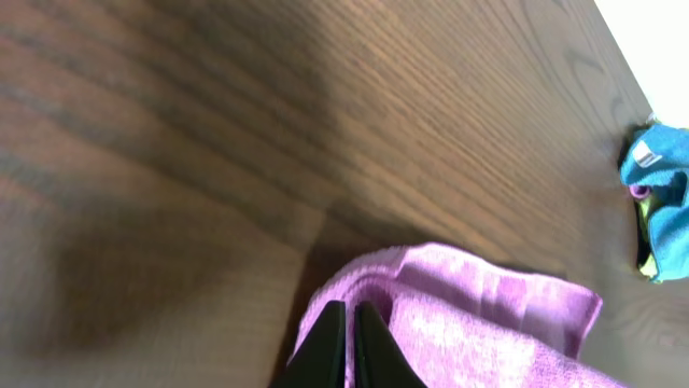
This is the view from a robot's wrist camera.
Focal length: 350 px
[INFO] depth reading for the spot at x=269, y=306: 13.7 cm
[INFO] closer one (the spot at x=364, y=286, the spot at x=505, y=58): the spot at x=364, y=286
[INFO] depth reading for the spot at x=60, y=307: 9.7 cm
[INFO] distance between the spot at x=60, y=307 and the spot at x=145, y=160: 4.8 cm
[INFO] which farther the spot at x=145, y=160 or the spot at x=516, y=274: the spot at x=516, y=274
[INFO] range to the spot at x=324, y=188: 15.4 cm
